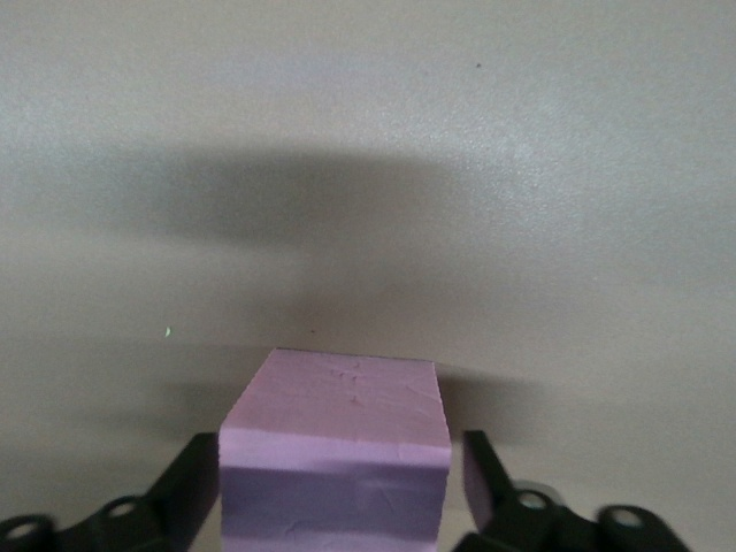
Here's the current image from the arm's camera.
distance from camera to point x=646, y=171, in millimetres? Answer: 151 mm
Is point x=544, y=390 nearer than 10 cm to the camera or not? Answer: no
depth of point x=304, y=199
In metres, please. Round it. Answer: 0.16 m
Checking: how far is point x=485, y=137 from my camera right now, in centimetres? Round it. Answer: 15 cm
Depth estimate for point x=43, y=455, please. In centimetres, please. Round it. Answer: 19 cm
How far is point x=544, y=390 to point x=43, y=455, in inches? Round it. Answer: 8 in
